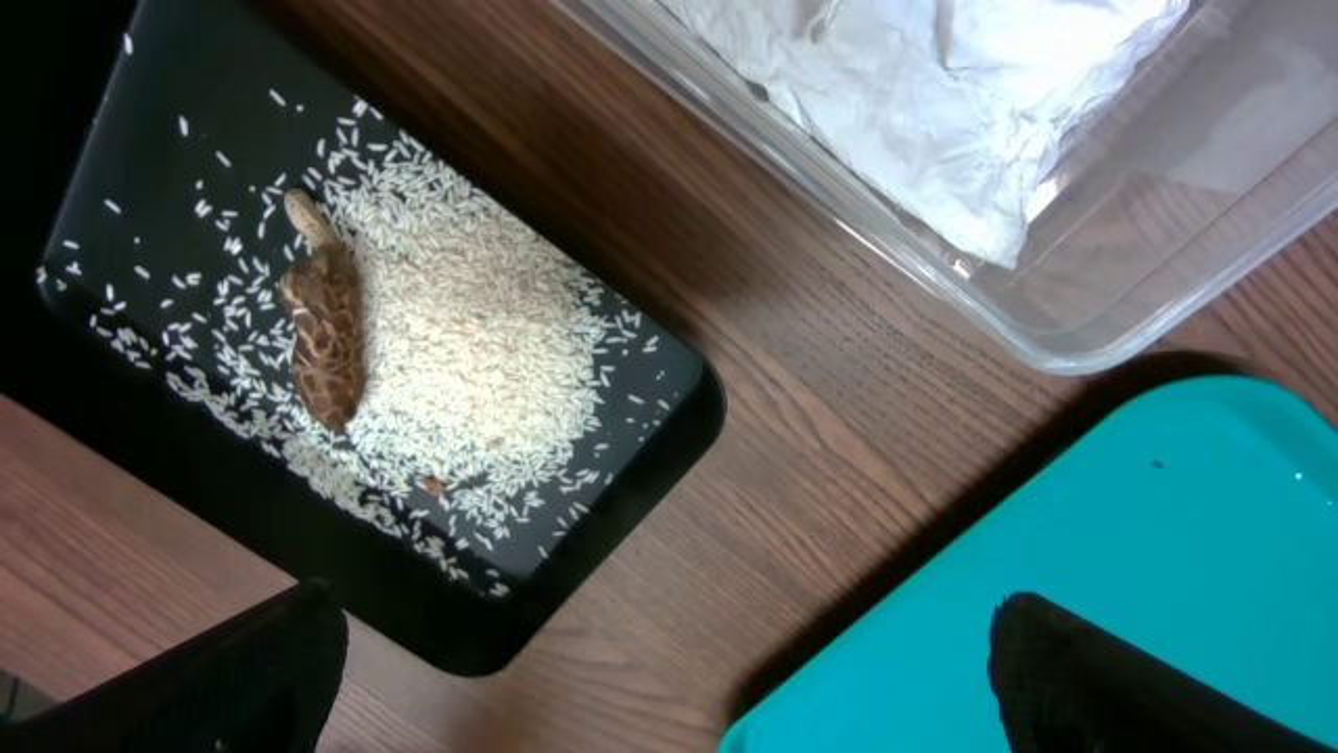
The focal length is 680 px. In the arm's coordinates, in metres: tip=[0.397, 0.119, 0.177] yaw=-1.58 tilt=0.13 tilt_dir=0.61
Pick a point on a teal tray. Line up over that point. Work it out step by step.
Teal tray: at (1167, 532)
Going straight down, the gripper lands at: (706, 307)
Offset right in the picture: about 0.194 m
Offset up in the picture: about -0.087 m
Picture right, in the arm's axes = (cos(yaw), sin(yaw)) = (cos(-1.58), sin(-1.58)) = (-0.009, -1.000)
Picture up, in the arm's axes = (-sin(yaw), cos(yaw)) = (1.000, -0.009)
Move = offset right * picture right + offset up * picture up = 0.194 * (-0.009, -1.000) + (-0.087) * (1.000, -0.009) = (-0.089, -0.193) m
Goal = tip + move = (0.397, 0.119) + (-0.089, -0.193) = (0.308, -0.074) m
Length of the move = sqrt((-0.089)^2 + (-0.193)^2) = 0.213 m
Lined up already (within 0.02 m)? 0.213 >= 0.02, so no
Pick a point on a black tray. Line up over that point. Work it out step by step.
Black tray: at (212, 59)
Going straight down, the gripper lands at: (706, 307)
Offset right in the picture: about -0.183 m
Offset up in the picture: about 0.088 m
Picture right, in the arm's axes = (cos(yaw), sin(yaw)) = (cos(-1.58), sin(-1.58)) = (-0.009, -1.000)
Picture up, in the arm's axes = (-sin(yaw), cos(yaw)) = (1.000, -0.009)
Move = offset right * picture right + offset up * picture up = -0.183 * (-0.009, -1.000) + 0.088 * (1.000, -0.009) = (0.090, 0.182) m
Goal = tip + move = (0.397, 0.119) + (0.090, 0.182) = (0.487, 0.301) m
Length of the move = sqrt(0.090^2 + 0.182^2) = 0.203 m
Lined up already (within 0.02 m)? 0.203 >= 0.02, so no
